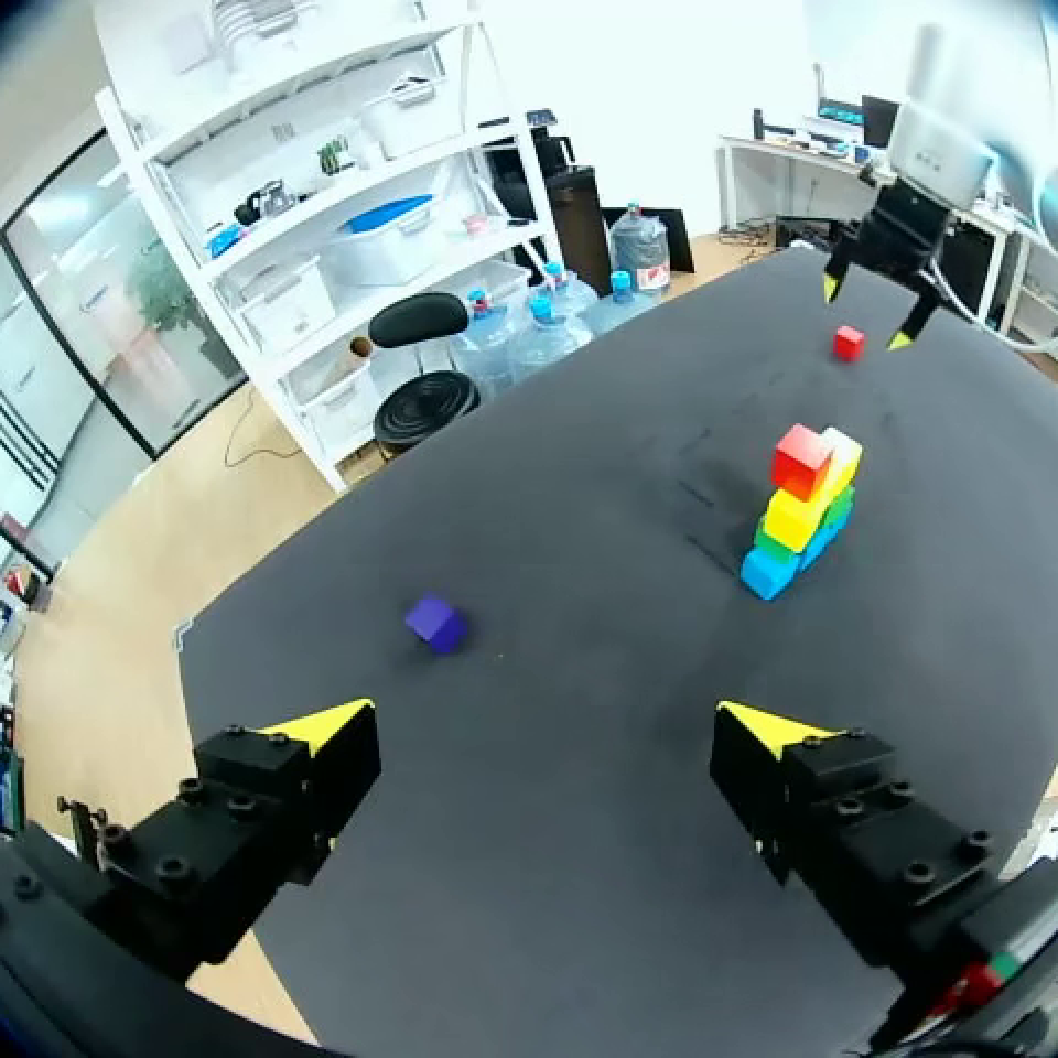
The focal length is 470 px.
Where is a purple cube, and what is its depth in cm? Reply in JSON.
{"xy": [433, 624], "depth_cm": 33.1}
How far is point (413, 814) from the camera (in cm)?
27.7
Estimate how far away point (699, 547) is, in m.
0.35
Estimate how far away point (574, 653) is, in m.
0.33
